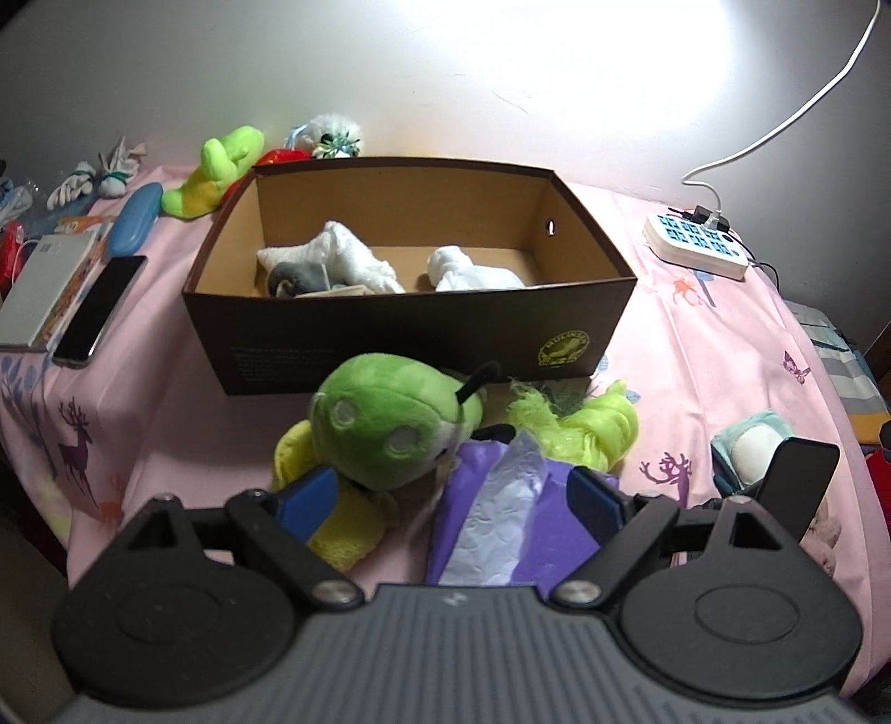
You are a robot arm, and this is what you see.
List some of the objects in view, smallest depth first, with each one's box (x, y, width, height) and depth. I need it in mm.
- black smartphone: [756, 437, 84, 104]; 198 mm
- green plush toy: [309, 353, 174, 138]; 201 mm
- purple plastic package: [426, 441, 173, 155]; 201 mm
- lime green plush toy: [273, 353, 224, 218]; 201 mm
- neon green hair toy: [507, 380, 131, 92]; 277 mm
- white cloth: [257, 221, 147, 72]; 355 mm
- white cloth: [428, 246, 97, 46]; 385 mm
- lime green plush toy: [161, 126, 104, 93]; 456 mm
- brown cardboard box: [183, 158, 453, 236]; 467 mm
- white power strip: [643, 214, 106, 67]; 522 mm

